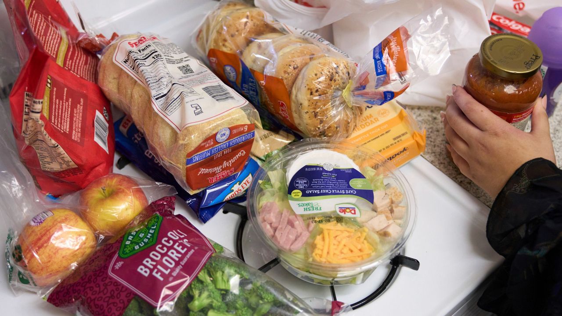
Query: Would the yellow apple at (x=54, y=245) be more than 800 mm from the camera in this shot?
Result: No.
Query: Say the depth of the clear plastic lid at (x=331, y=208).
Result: 591 mm.
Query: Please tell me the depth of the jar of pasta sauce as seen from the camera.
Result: 568 mm.
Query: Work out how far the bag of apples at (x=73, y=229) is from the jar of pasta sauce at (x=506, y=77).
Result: 451 mm.
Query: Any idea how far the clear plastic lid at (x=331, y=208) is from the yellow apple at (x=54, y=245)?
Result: 274 mm.
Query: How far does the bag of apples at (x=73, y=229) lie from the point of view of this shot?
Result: 587 mm.
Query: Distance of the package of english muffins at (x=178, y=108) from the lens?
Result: 605 mm.
